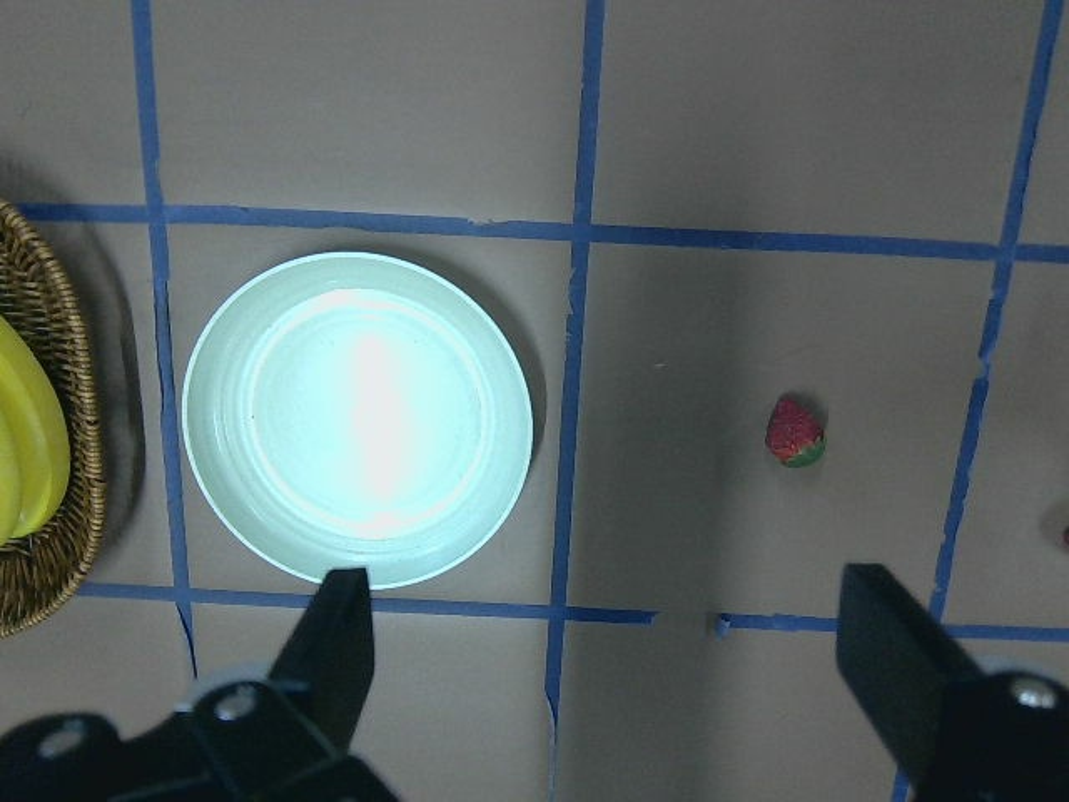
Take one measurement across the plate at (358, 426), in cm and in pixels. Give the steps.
True size ≈ 19.9 cm
Edges: (182, 420), (531, 420)
Size in pixels = 531 - 182 = 349 px
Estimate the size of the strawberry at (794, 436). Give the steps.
True size ≈ 3.7 cm
Edges: (772, 414), (818, 460)
Size in pixels = sqrt((818 - 772)^2 + (460 - 414)^2) = 65 px
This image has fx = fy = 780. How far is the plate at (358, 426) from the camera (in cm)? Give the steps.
Distance from the camera = focal length * true size / size in pixels = 780 * 19.9 / 349 = 44.5 cm
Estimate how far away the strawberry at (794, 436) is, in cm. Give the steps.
Distance from the camera = focal length * true size / size in pixels = 780 * 3.7 / 65 = 44.4 cm
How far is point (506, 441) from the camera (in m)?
0.45
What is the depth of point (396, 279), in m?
0.43
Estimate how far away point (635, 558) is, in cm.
48.6
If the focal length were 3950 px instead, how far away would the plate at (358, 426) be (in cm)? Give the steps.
Distance from the camera = focal length * true size / size in pixels = 3950 * 19.9 / 349 = 225.2 cm
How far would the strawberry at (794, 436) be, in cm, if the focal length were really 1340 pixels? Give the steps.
Distance from the camera = focal length * true size / size in pixels = 1340 * 3.7 / 65 = 76.3 cm
